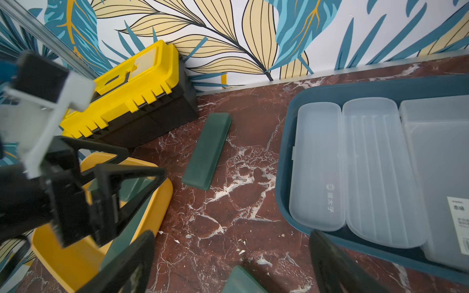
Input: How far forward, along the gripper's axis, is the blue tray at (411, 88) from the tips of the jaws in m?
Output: Approximately 0.210 m
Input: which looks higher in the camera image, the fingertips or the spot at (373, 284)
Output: The fingertips
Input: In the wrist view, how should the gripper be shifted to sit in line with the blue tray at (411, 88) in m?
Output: Right 0.285 m, up 0.044 m
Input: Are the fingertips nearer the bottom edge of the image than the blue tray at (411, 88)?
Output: Yes
